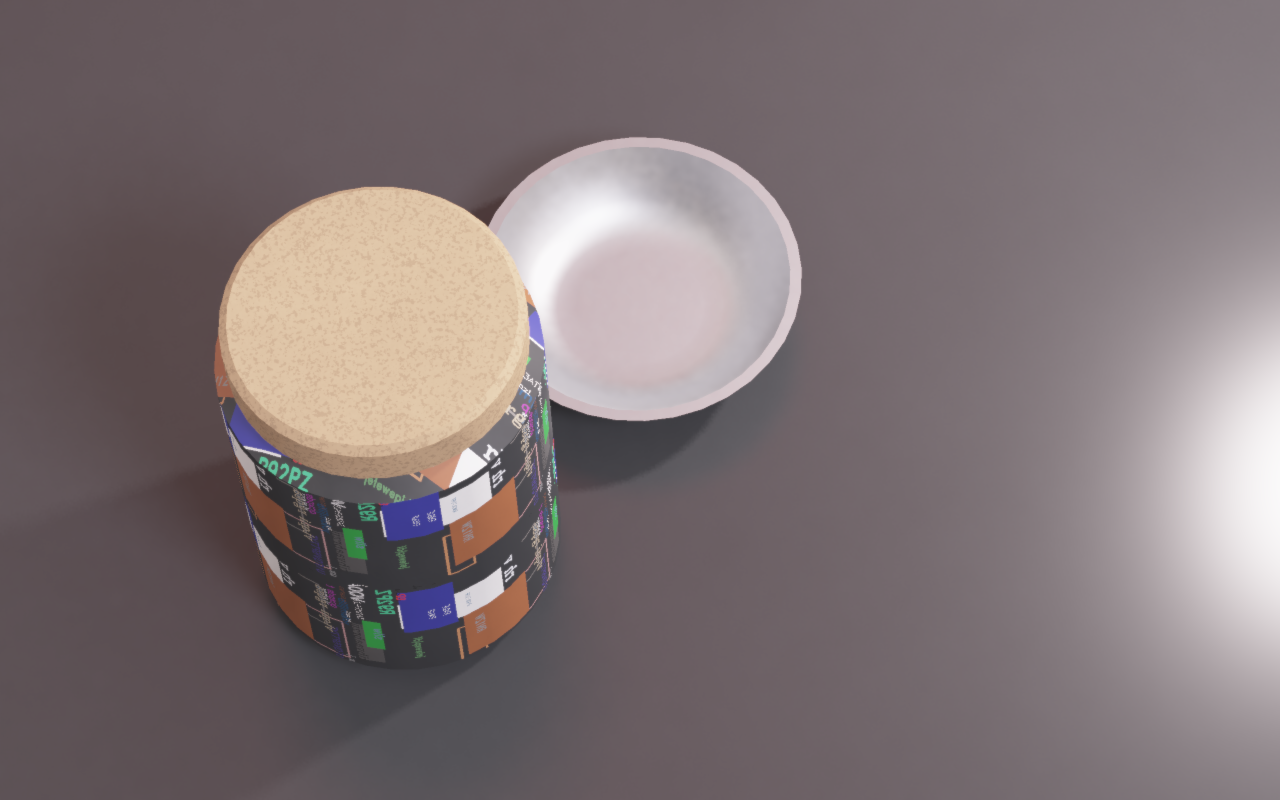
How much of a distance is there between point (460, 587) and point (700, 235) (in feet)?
0.475

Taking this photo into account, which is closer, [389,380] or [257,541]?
[389,380]

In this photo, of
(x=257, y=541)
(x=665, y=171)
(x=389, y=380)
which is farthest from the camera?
(x=665, y=171)

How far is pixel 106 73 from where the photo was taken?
1090mm

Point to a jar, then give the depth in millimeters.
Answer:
(391, 426), 898 millimeters

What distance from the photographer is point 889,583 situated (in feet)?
3.316

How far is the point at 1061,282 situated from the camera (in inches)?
41.39

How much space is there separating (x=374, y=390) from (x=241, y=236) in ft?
0.570

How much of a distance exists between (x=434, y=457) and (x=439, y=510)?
2.1 centimetres

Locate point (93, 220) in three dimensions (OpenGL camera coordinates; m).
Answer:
(-0.150, 0.049, -1.068)

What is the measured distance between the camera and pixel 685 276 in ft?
3.446

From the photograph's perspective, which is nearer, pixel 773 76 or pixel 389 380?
pixel 389 380

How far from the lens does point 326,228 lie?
92.3 cm

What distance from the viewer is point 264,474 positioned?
0.921m

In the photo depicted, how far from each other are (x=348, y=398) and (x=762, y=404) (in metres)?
0.168

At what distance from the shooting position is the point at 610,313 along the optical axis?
3.430 ft

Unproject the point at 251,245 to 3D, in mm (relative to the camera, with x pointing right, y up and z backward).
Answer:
(-92, 37, -923)

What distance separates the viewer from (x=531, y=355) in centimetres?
92.5
